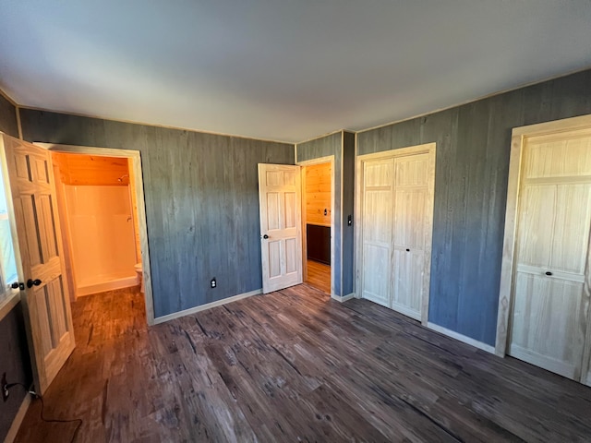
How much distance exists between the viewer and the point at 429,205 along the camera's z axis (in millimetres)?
2783

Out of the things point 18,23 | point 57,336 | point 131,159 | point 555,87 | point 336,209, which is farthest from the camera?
point 336,209

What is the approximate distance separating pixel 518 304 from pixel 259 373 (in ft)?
8.09

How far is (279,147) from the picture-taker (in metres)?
3.99

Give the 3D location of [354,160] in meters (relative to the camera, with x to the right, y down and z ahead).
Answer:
(0.85, -0.89, 3.55)

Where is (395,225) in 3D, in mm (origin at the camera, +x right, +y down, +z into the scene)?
(1309, 54, 3205)

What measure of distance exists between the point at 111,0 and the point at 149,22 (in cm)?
17

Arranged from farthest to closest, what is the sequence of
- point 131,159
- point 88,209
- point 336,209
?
point 88,209 → point 336,209 → point 131,159

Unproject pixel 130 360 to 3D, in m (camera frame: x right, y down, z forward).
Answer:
(-1.62, 1.36, 2.41)

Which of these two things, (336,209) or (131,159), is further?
(336,209)

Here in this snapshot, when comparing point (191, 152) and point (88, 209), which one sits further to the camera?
point (88, 209)

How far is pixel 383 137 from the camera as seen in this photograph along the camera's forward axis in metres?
3.16

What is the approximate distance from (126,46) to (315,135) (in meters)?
2.51

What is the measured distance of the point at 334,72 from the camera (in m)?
1.78

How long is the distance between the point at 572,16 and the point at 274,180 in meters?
3.20

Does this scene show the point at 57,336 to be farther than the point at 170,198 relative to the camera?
No

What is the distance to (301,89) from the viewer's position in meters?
2.04

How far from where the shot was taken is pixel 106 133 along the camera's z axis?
2.71m

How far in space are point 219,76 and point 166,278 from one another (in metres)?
2.50

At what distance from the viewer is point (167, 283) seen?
3166 millimetres

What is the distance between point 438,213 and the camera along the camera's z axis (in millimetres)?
2725

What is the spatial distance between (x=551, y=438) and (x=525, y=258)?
131cm

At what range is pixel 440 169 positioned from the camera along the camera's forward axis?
2.66m
